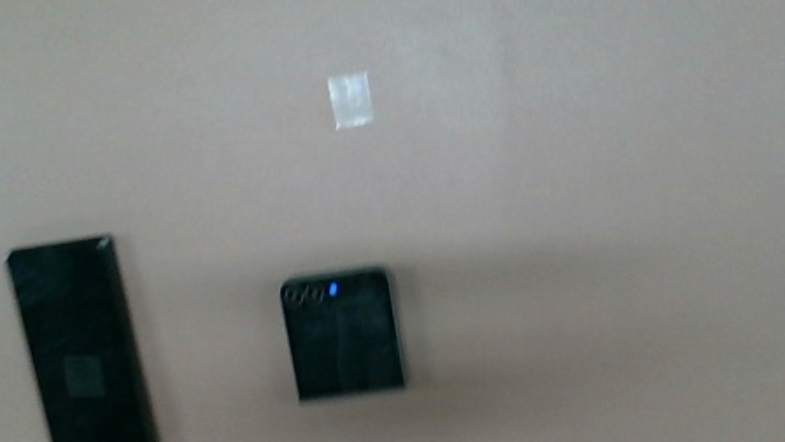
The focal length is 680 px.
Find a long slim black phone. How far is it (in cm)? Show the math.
Location: (69, 293)
Opposite edges: (33, 365), (136, 342)
Apparent span = sqrt((136 - 33)^2 + (365 - 342)^2) = 106 px
Actual span ≈ 7.2 cm
Distance = focal length * actual span / apparent span = 680 * 7.2 / 106 = 46.2 cm
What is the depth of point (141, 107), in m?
0.424
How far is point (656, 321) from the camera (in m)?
0.436
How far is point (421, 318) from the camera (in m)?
0.444
